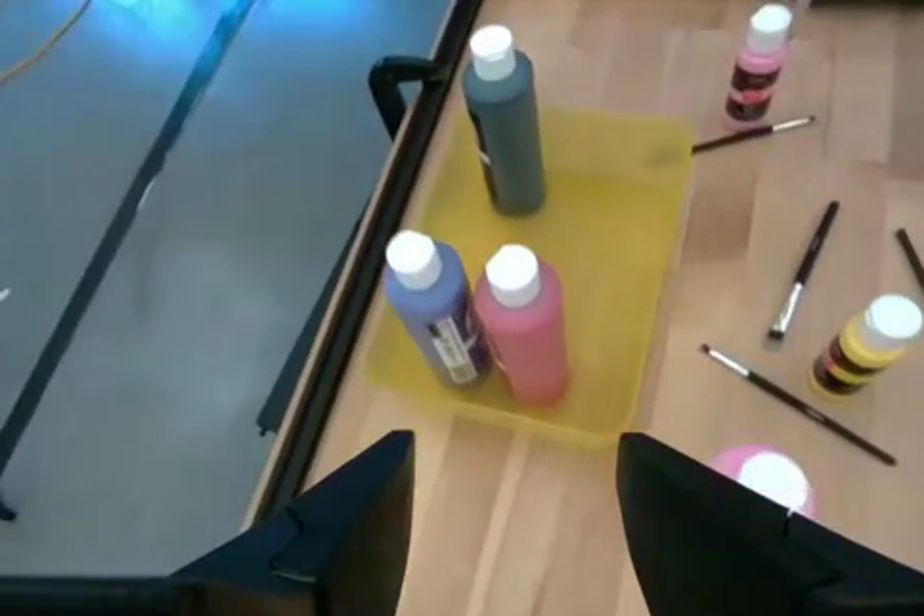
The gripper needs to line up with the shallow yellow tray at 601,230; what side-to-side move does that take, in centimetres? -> Right 10.8cm
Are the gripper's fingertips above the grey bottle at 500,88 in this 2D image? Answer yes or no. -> No
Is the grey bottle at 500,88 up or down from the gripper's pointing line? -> Up
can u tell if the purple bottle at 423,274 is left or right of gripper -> Left
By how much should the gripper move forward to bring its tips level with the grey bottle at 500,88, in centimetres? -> Approx. 34.7cm
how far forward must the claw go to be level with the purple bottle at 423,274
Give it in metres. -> Approx. 0.241m
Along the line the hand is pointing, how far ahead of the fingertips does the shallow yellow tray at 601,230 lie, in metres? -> Approx. 0.420m
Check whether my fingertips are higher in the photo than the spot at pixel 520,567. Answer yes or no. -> Yes
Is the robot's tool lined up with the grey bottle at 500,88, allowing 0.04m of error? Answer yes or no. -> No
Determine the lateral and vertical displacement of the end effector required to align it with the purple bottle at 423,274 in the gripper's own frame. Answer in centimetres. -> Left 3.0cm, then down 2.2cm
